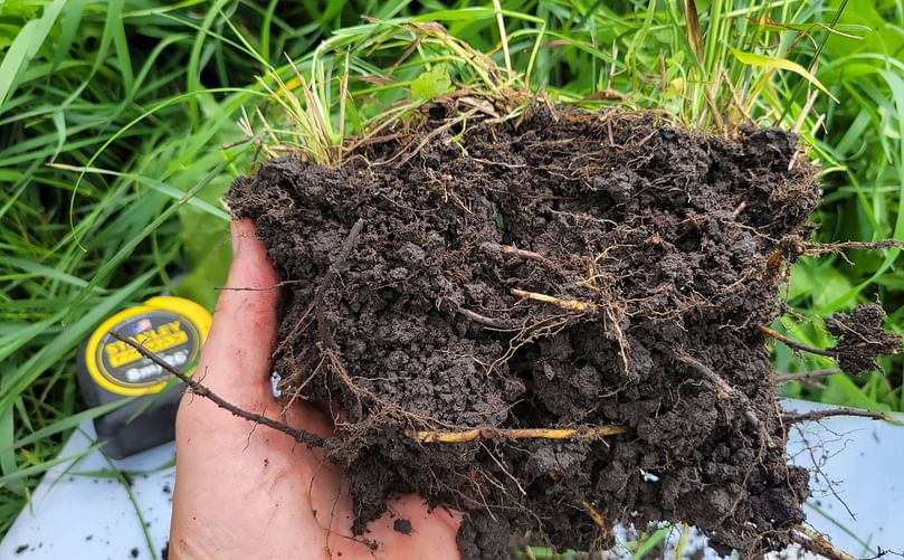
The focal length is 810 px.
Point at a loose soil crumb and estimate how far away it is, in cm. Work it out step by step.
Position in the image: (862, 339)
Endpoints: (856, 307), (866, 372)
Size in the image = sqrt((866 - 856)^2 + (372 - 307)^2) = 66 px
Physical size ≈ 2.1 cm
Distance from the camera = focal length * physical size / size in the image = 810 * 2.1 / 66 = 25.8 cm
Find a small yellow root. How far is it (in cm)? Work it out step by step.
Position in the image: (512, 434)
Endpoints: (405, 434), (626, 429)
Size in the image = sqrt((626 - 405)^2 + (434 - 429)^2) = 221 px
Physical size ≈ 7.1 cm
Distance from the camera = focal length * physical size / size in the image = 810 * 7.1 / 221 = 26.0 cm
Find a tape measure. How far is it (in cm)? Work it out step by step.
Position in the image: (140, 372)
Endpoints: (106, 454), (172, 296)
Size in the image = sqrt((172 - 106)^2 + (454 - 296)^2) = 171 px
Physical size ≈ 8.0 cm
Distance from the camera = focal length * physical size / size in the image = 810 * 8.0 / 171 = 37.9 cm
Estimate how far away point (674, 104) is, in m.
0.31
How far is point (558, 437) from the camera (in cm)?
26.8
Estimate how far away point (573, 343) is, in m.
0.27
